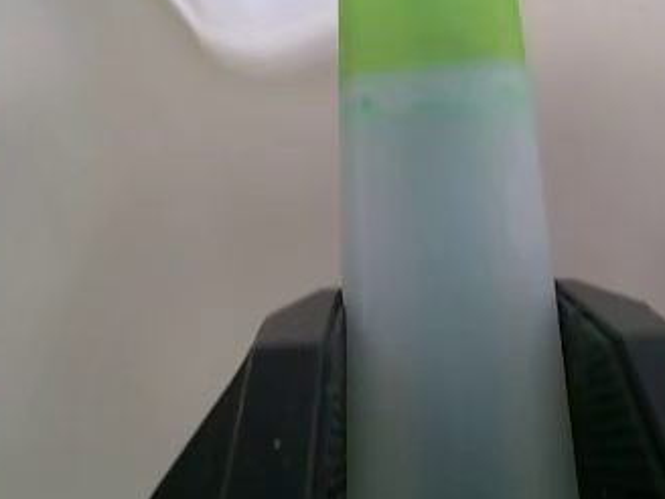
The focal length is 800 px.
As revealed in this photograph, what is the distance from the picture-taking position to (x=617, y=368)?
0.226 ft

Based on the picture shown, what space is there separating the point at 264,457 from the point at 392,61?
53 mm

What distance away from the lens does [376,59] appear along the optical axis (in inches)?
3.86

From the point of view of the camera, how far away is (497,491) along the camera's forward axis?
0.078m

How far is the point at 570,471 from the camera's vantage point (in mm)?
79

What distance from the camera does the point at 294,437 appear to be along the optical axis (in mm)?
65

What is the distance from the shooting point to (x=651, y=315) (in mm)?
77

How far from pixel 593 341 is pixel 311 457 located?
0.030m

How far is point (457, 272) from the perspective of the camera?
0.284 feet

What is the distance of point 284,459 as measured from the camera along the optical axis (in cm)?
6.4

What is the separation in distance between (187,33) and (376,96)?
104mm

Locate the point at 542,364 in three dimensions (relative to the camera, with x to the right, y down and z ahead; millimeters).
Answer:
(22, 12, 83)

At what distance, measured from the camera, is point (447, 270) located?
0.285 ft

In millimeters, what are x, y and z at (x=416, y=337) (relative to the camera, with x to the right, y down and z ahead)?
(9, 9, 85)

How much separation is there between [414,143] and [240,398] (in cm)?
3.9

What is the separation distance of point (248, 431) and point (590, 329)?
0.111ft

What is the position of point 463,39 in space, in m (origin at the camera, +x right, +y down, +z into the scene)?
(0.016, -0.026, 0.096)
